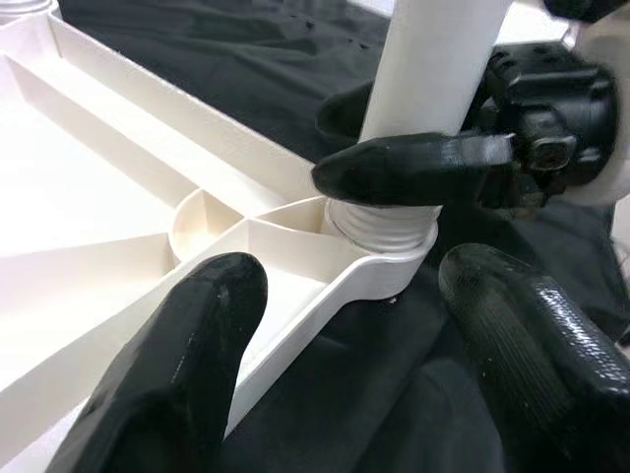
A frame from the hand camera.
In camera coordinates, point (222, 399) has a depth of 7 centimetres.
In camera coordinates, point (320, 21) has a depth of 43 centimetres.
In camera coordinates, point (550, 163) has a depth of 13 centimetres.
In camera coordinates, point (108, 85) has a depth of 27 centimetres.
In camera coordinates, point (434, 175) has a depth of 13 centimetres.
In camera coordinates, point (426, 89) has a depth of 13 centimetres.
